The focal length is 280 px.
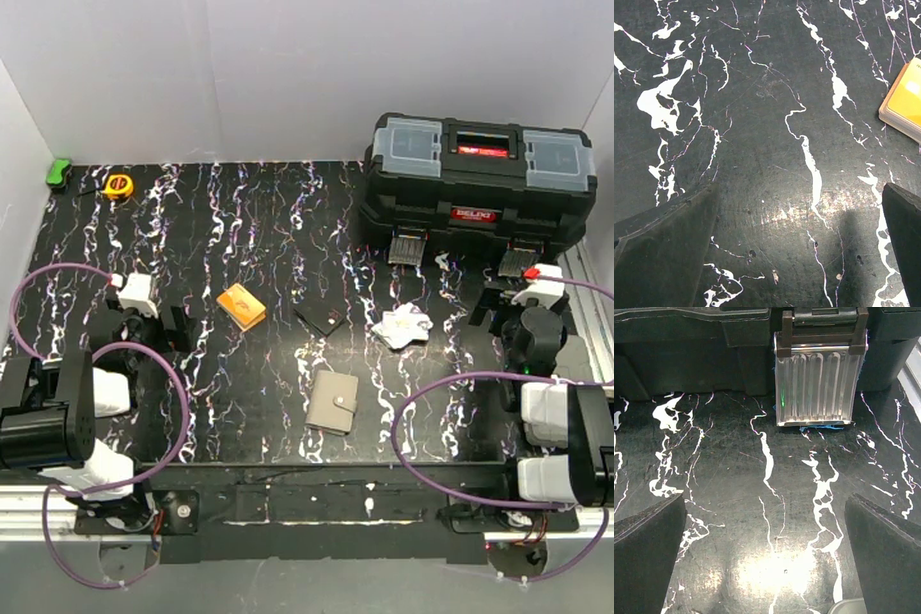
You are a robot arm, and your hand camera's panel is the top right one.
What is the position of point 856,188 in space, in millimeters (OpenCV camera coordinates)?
(59, 23, 176)

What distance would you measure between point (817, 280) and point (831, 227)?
31 mm

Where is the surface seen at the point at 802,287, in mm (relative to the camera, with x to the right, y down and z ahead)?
(20, 77, 156)

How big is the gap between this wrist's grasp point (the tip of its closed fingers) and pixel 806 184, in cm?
3.0

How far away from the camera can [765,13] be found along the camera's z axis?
22.8cm

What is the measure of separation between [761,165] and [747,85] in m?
0.06

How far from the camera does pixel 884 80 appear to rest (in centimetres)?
20.7

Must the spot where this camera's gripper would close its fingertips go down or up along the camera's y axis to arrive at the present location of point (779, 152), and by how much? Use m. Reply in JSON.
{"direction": "up", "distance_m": 0.020}

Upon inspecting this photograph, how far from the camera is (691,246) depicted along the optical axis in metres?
0.12

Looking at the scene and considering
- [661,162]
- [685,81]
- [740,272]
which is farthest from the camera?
[685,81]

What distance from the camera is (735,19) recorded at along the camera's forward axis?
0.737 ft

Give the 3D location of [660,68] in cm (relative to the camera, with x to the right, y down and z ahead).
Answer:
(-7.5, -6.0, 20.7)

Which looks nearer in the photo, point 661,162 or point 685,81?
point 661,162

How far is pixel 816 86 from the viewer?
203 mm

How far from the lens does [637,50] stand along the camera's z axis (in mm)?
212

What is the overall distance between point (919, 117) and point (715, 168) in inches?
5.58

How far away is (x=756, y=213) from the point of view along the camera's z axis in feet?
0.56

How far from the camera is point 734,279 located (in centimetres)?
15.8

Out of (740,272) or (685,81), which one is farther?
(685,81)

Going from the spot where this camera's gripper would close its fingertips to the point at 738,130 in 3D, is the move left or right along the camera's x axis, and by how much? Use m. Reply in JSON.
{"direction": "left", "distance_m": 0.036}

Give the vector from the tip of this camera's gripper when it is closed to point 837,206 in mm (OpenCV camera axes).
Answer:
(27, 14, 24)

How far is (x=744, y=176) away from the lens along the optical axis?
0.18 meters

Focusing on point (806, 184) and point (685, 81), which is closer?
point (806, 184)

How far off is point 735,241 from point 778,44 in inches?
5.86

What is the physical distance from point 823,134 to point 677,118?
0.10 metres

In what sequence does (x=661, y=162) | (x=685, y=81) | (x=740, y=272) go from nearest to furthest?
1. (x=740, y=272)
2. (x=661, y=162)
3. (x=685, y=81)

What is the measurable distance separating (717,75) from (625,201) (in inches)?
4.02
